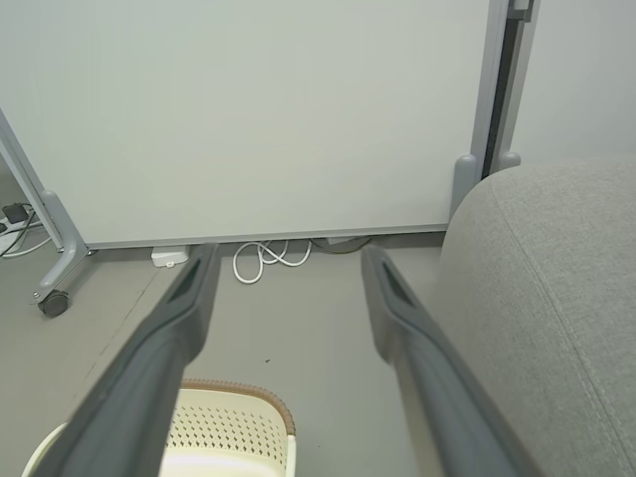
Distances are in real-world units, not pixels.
Can you estimate how far the spot at pixel (556, 71) is from the spot at pixel (426, 59)?
approximately 222 millimetres

From the camera, how far is the spot at pixel (556, 71)?
approximately 614 millimetres

Depth reading at the spot at pixel (426, 59)?
approximately 615 millimetres

Say which is more distant from the camera: the spot at pixel (565, 337) or the spot at pixel (258, 105).
the spot at pixel (258, 105)

What is the depth value of the spot at pixel (467, 229)?
approximately 435 millimetres

Need depth of the spot at pixel (100, 117) from the camera.
approximately 690 millimetres

Estimate the camera's range to the spot at pixel (159, 40).
approximately 605 millimetres

What is the Euclidean distance between the spot at pixel (159, 40) and the spot at pixel (467, 229)?
approximately 597 millimetres

